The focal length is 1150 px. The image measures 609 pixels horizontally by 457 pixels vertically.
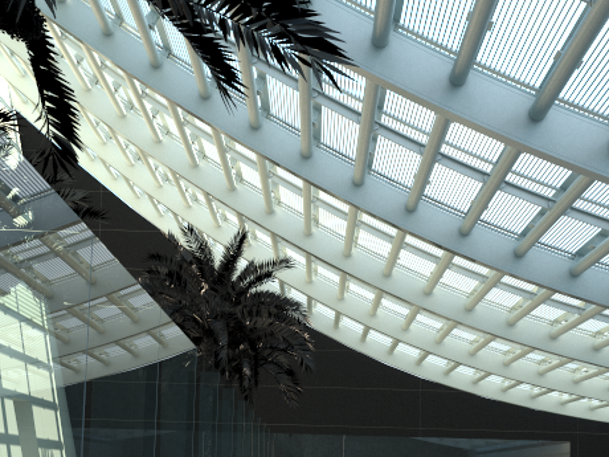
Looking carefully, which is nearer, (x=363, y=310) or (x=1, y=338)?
(x=1, y=338)

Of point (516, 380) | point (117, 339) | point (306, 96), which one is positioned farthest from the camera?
point (516, 380)

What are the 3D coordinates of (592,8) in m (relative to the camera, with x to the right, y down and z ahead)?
(2.46, -1.85, 10.05)

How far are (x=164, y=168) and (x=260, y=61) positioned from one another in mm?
12620

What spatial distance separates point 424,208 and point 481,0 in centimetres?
830

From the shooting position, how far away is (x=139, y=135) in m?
25.5

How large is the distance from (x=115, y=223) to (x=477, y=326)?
1689 cm

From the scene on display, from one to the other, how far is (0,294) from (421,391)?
108 feet

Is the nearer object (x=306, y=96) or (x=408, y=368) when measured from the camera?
(x=306, y=96)

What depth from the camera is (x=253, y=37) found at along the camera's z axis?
8596 mm

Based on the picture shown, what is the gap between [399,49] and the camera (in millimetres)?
13047

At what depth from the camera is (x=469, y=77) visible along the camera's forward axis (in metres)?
13.0

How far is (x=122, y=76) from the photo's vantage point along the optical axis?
2267 centimetres

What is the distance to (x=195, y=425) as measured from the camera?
11965 mm

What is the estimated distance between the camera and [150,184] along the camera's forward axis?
3157cm

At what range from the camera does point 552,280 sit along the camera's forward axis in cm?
1865

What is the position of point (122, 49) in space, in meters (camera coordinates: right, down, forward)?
(-2.97, -2.89, 19.50)

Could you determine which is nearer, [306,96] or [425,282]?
[306,96]

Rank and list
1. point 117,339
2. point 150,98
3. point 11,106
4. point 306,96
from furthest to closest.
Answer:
1. point 11,106
2. point 150,98
3. point 306,96
4. point 117,339

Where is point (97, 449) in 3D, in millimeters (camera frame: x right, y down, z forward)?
(-1196, 1274, 6596)

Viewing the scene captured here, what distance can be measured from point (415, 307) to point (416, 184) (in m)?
10.1

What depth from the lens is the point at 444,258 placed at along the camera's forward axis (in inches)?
828

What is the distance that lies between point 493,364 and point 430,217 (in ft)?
41.2
